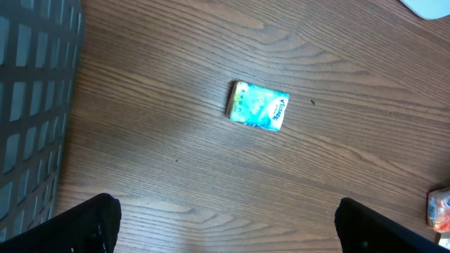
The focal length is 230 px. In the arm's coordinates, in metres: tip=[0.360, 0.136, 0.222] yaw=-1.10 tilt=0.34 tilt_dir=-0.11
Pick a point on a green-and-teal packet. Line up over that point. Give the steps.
Green-and-teal packet: pixel (256, 102)
Spot straight below the gripper: (193, 123)
Error right in the image: about 0.081 m
Error up in the image: about 0.031 m
Image right, in the arm's axes = (cos(yaw), sin(yaw)) = (cos(-1.10), sin(-1.10)) = (0.454, -0.891)
Image up, in the arm's axes = (-sin(yaw), cos(yaw)) = (0.891, 0.454)
Move = error right * image right + error up * image up = 0.081 * (0.454, -0.891) + 0.031 * (0.891, 0.454) = (0.064, -0.058) m
New position = tip + move = (0.360, 0.136) + (0.064, -0.058) = (0.424, 0.078) m
Distance to move = sqrt(0.064^2 + (-0.058)^2) = 0.086 m
Lined up to begin with (within 0.02 m)? 0.086 >= 0.02, so no
